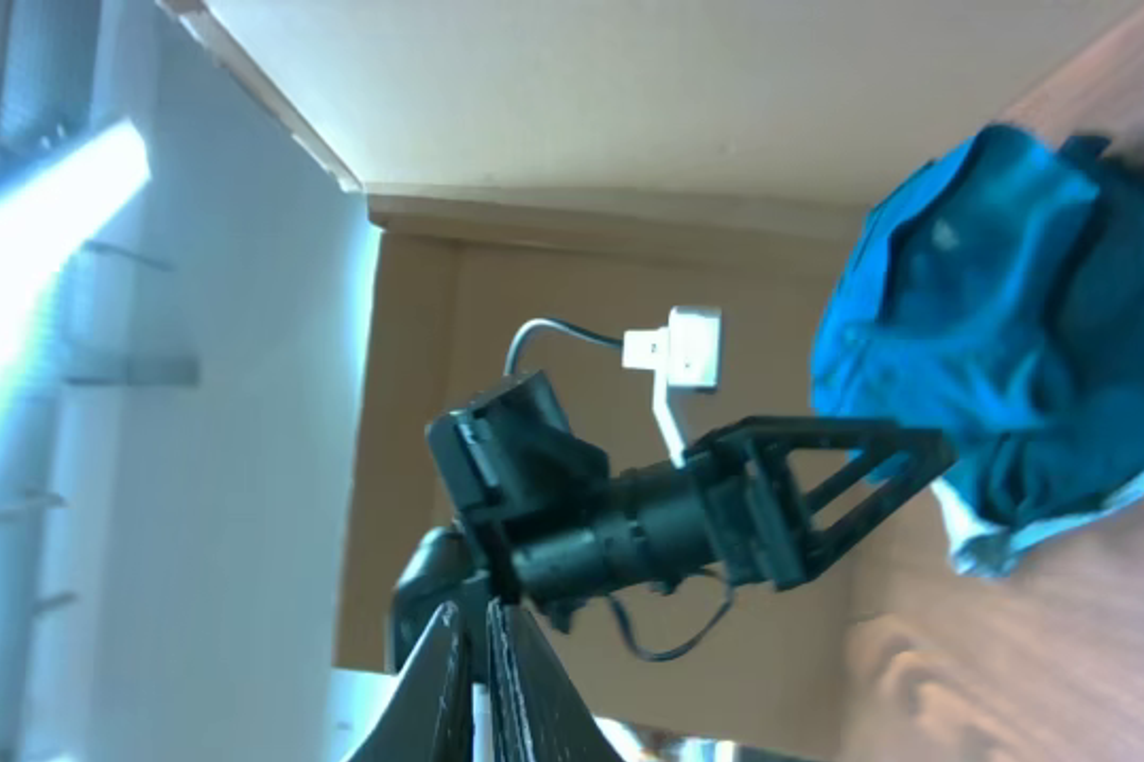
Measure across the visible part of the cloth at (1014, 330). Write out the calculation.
Real span ~ 24.2 cm
Opposite edges: (892, 196), (1141, 469)
Span in the image = sqrt((1141 - 892)**2 + (469 - 196)**2) = 369 px
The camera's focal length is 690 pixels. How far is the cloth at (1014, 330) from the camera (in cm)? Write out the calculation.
Depth = focal length * real span / span in the image = 690 * 24.2 / 369 = 45.3 cm
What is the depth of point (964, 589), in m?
0.677
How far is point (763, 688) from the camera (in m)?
0.966
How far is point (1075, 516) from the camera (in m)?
0.530
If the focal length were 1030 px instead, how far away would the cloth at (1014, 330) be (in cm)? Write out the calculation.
Depth = focal length * real span / span in the image = 1030 * 24.2 / 369 = 67.6 cm
